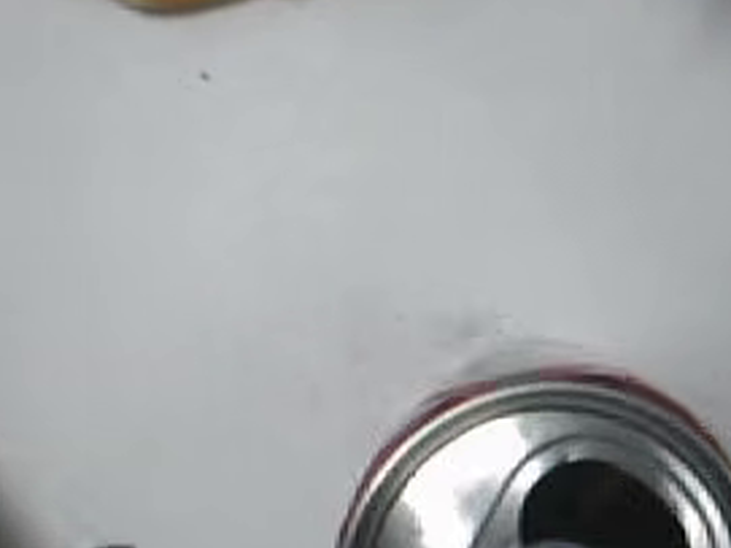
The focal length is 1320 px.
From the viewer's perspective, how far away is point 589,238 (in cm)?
29.3

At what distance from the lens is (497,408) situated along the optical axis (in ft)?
0.51

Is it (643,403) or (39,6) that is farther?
(39,6)

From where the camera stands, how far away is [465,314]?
11.63 inches

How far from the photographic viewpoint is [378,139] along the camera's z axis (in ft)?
0.98

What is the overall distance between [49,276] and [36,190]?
0.02 metres

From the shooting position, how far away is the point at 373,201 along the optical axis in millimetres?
299

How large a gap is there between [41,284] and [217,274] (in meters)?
0.04

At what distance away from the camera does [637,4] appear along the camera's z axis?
0.965 feet

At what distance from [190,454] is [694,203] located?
126mm

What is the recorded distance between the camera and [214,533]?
0.30m

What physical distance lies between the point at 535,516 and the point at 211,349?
0.514 feet

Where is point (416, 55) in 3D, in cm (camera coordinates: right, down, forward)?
(1.2, -4.8, 29.9)

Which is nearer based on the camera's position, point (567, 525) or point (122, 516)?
point (567, 525)

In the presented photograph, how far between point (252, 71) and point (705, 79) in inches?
3.95

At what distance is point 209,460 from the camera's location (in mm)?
301

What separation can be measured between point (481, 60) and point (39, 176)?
101 mm

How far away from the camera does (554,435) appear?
0.507 ft

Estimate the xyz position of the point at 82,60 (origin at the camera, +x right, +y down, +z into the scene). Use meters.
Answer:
(-0.061, -0.046, 0.308)

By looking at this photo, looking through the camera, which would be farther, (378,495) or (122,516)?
(122,516)

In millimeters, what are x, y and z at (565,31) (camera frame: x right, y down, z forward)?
(44, -54, 296)
